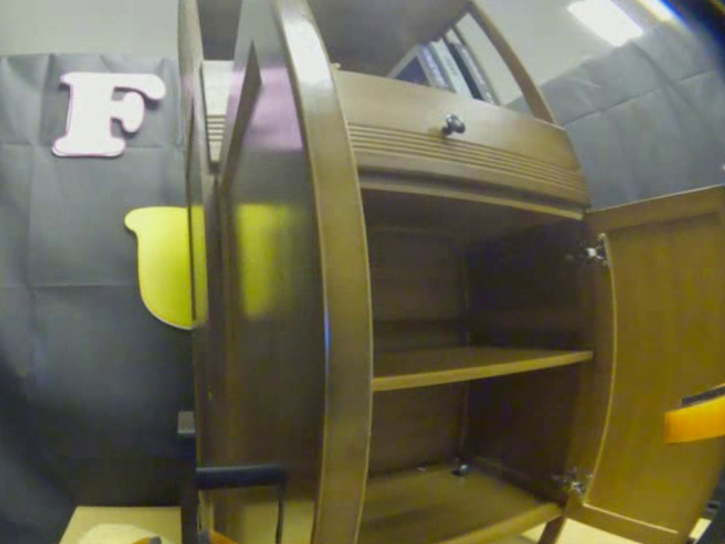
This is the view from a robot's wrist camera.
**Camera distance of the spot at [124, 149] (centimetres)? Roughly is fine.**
From the lens, the spot at [124, 149] is about 94 centimetres away.

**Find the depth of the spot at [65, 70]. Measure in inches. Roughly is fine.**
In this image, the depth of the spot at [65, 70] is roughly 35 inches.

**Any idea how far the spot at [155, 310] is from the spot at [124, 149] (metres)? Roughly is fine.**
As the crow flies, the spot at [155, 310] to the spot at [124, 149] is 0.50 metres.

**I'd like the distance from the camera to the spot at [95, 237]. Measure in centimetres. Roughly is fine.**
Measured from the camera, the spot at [95, 237] is 84 centimetres away.

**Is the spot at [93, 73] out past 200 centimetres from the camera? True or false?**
False.

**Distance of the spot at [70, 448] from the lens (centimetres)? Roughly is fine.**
From the viewpoint of this photo, the spot at [70, 448] is 70 centimetres away.

